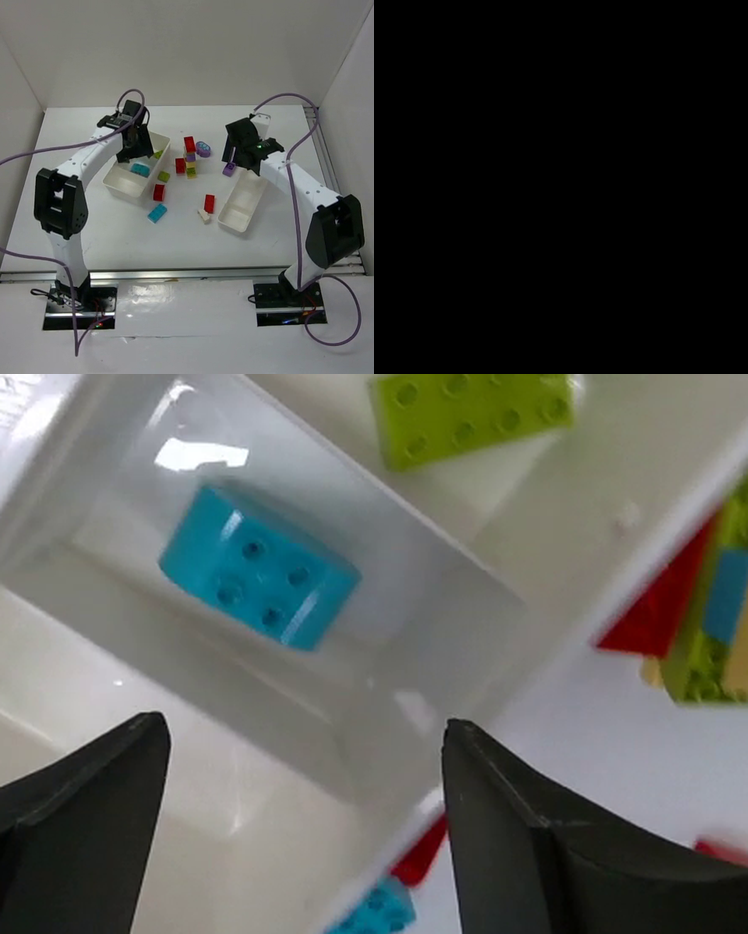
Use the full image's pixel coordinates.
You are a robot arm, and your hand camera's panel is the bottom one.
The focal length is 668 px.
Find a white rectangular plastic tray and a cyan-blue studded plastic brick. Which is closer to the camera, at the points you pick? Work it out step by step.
White rectangular plastic tray: pixel (241, 823), depth ~ 29.3 cm
Cyan-blue studded plastic brick: pixel (259, 566), depth ~ 21.1 cm
Comparison: 21.1 < 29.3
Closer: cyan-blue studded plastic brick
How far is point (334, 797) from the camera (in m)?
0.216
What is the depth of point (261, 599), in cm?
21.4
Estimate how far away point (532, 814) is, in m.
0.089
